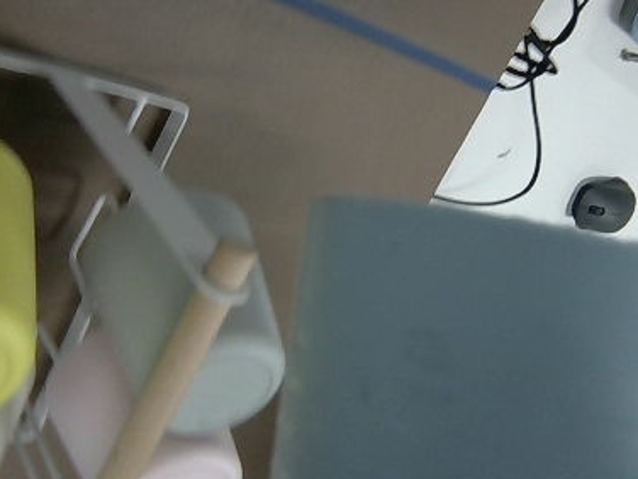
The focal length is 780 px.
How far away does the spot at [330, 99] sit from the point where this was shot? Roughly 472 mm.
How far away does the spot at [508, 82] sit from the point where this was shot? Roughly 657 mm.
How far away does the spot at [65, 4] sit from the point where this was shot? Roughly 352 mm.
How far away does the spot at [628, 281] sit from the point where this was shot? Roughly 99 mm.
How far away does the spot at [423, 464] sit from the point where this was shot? Roughly 105 mm.
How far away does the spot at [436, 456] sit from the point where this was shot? Roughly 104 mm.
